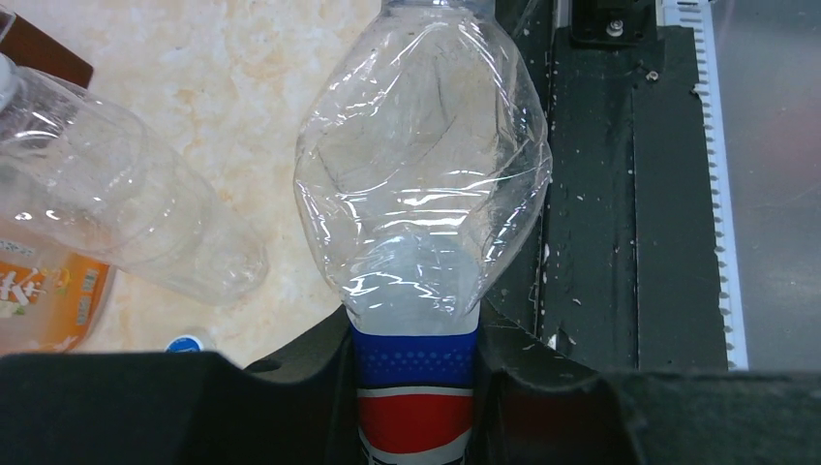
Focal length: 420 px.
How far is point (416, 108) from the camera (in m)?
0.091
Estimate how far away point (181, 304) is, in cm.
30.0
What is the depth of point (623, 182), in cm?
30.8
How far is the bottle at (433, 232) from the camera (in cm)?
9.6
